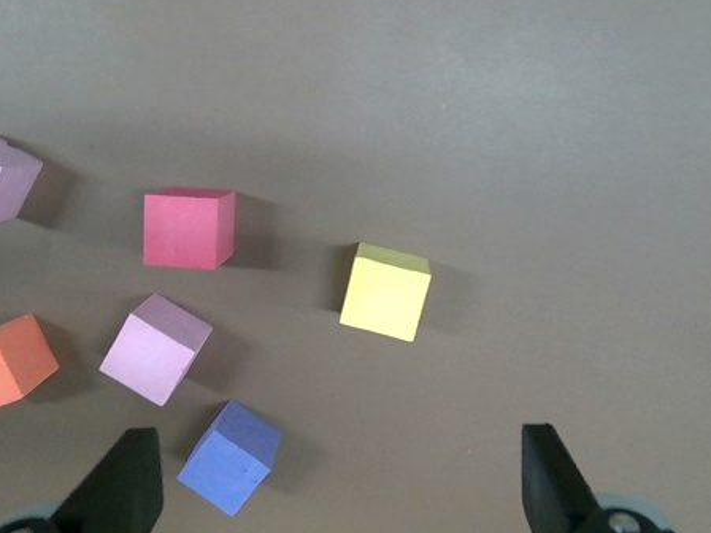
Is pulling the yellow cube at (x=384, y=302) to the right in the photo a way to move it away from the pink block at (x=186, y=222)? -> yes
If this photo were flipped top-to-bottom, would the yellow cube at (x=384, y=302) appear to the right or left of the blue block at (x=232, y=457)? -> right
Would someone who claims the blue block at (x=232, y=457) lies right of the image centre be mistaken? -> yes
